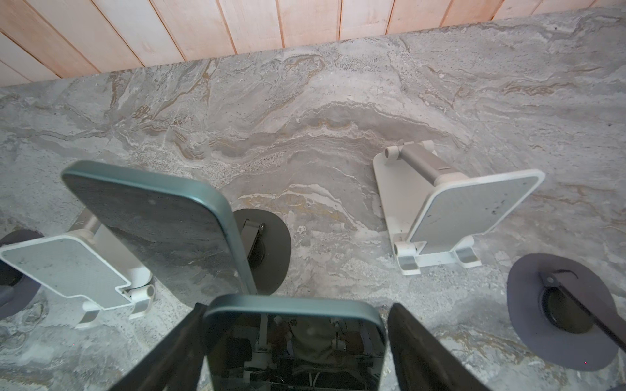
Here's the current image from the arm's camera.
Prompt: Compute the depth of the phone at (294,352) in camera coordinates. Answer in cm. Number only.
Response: 8.5

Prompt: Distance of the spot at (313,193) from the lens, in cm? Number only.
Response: 23.6

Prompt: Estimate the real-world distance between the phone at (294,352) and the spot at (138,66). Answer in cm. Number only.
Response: 40.6

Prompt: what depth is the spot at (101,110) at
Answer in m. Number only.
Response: 0.297

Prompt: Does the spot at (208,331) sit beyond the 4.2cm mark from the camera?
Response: yep

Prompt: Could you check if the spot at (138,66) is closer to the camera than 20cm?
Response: nope

